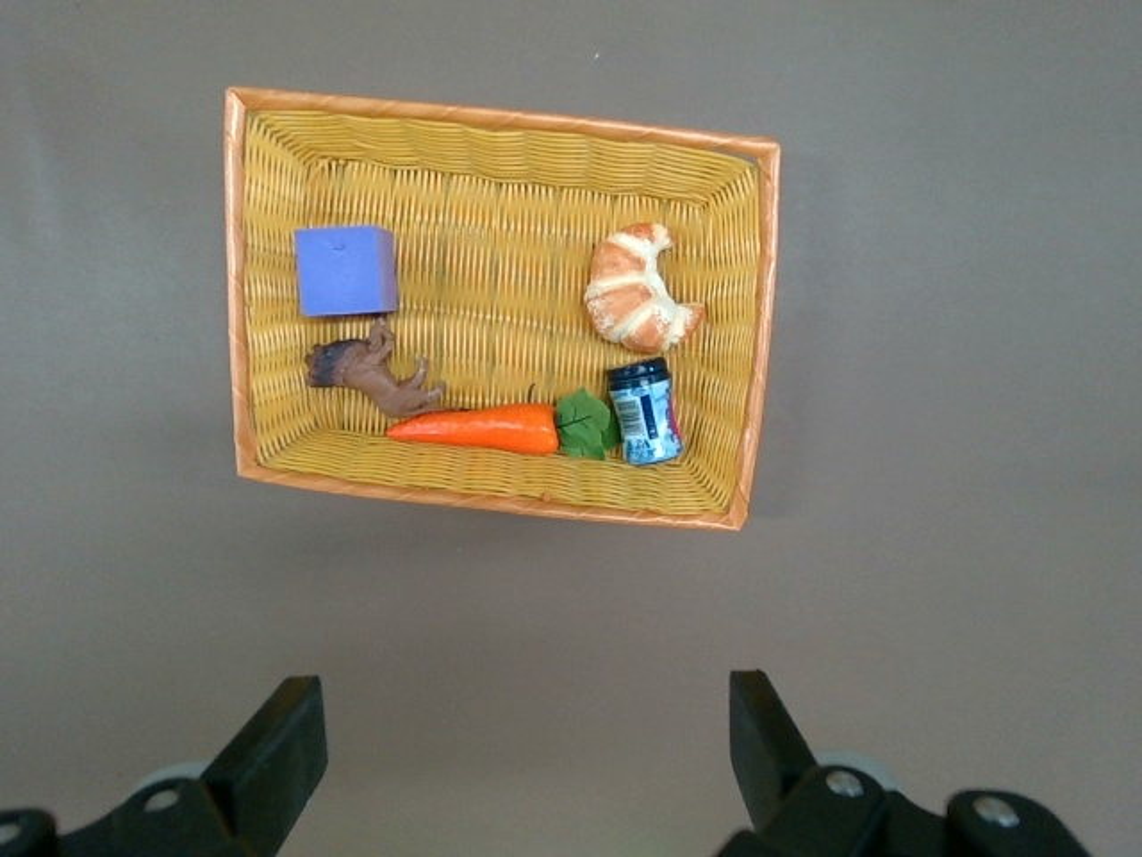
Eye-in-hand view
Input: I'm curious how wide the yellow tray @ x=759, y=341 is.
Output: 0.399 m
Input: Compute the depth of the yellow tray @ x=759, y=341 in camera coordinates.
Output: 0.514 m
